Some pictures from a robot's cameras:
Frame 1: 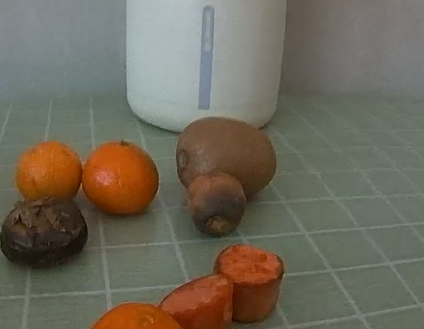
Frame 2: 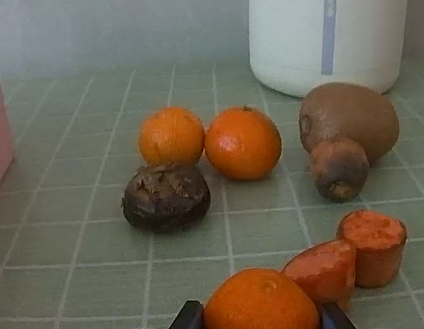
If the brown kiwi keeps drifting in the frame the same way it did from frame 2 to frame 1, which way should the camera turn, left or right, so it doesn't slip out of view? left
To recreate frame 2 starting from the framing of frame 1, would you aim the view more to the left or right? left
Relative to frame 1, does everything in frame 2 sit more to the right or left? right
